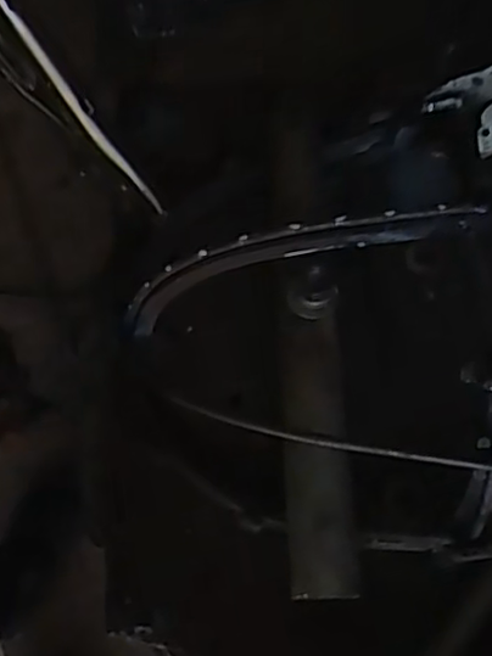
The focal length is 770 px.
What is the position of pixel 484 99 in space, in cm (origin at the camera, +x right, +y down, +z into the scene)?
(12.1, -11.6, 38.6)

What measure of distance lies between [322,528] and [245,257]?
131 millimetres

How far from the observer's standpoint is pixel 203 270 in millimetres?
369

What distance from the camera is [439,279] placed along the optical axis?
466 millimetres

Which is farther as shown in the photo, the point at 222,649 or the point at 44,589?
the point at 44,589

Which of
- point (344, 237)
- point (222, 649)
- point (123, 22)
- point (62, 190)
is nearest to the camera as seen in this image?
point (344, 237)

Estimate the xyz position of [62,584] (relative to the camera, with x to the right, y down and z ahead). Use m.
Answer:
(-0.259, 0.364, 1.094)

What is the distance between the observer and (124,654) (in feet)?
3.479

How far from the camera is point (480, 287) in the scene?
0.464 m

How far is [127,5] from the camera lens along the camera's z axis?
171.2 centimetres

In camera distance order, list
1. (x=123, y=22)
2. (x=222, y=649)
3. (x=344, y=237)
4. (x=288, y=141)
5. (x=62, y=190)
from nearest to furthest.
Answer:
(x=344, y=237) → (x=222, y=649) → (x=288, y=141) → (x=62, y=190) → (x=123, y=22)

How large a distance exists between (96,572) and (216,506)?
0.778 meters

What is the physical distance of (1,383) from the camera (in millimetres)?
377

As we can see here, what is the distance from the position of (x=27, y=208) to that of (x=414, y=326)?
1.193 meters

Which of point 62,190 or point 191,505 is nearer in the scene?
point 191,505

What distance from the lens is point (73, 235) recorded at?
4.803ft

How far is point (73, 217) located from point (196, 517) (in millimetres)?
1141

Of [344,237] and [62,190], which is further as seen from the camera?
[62,190]

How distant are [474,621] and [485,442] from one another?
101 millimetres

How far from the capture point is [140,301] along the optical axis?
39.5 centimetres

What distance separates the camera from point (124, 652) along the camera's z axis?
41.77 inches

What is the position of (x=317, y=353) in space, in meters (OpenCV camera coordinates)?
(0.037, 0.013, 0.397)

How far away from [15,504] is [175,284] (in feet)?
2.887
